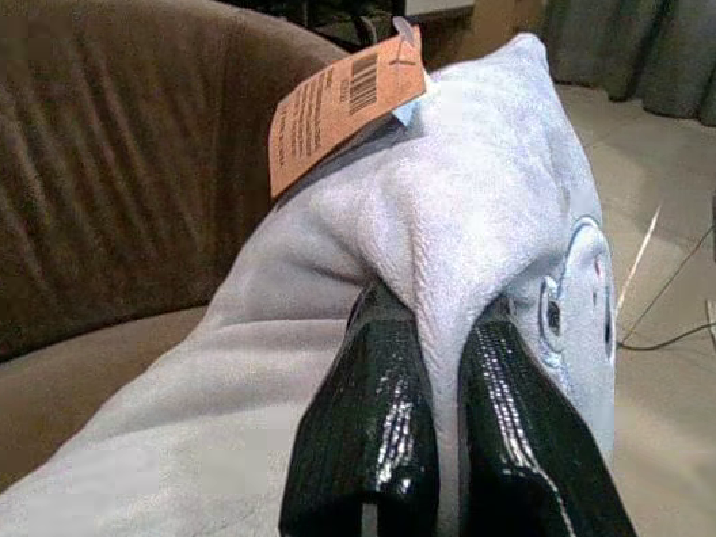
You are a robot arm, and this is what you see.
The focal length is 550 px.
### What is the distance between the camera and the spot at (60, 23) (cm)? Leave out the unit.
60.5

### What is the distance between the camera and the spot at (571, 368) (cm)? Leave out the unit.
12.2

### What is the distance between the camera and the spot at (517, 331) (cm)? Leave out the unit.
7.4

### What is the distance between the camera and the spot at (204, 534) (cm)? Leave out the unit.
9.8

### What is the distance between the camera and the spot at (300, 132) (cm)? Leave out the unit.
16.0

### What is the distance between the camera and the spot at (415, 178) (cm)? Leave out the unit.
10.4

